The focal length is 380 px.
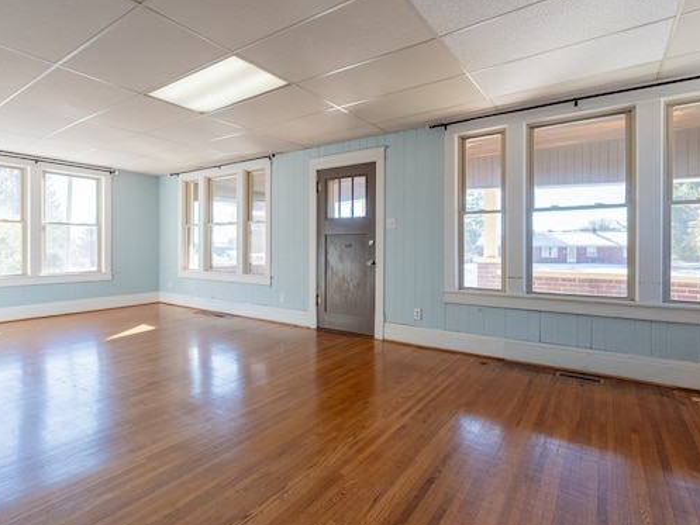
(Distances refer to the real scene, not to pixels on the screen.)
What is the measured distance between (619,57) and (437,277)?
2.47m

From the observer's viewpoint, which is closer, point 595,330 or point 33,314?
point 595,330

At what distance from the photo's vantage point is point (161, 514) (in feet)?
5.35

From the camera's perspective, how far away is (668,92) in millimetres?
3045

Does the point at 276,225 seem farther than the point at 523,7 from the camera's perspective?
Yes

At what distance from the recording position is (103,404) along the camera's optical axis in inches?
107

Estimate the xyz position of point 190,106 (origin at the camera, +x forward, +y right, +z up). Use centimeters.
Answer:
(360, -156, 153)

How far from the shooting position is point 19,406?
266 cm

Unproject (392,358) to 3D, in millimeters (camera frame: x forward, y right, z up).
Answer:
(3931, 433, -982)

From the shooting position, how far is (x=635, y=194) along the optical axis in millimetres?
3226

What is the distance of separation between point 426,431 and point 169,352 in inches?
115

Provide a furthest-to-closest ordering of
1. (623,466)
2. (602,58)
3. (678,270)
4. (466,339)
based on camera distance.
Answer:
(466,339) > (678,270) > (602,58) > (623,466)

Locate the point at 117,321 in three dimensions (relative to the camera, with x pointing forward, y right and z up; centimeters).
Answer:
(561, -347, -87)

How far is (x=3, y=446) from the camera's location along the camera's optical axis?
2.14 m

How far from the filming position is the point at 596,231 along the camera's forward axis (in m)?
3.47

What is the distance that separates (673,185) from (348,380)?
3.18 meters

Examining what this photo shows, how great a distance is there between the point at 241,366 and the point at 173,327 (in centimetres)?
219

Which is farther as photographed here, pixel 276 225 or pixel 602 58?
pixel 276 225

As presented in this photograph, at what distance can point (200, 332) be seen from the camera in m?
4.93

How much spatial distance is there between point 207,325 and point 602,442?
4667 mm

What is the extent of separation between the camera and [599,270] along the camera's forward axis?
3474 mm

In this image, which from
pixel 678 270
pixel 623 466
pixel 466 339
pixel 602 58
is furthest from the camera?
pixel 466 339

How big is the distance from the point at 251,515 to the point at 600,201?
3642mm
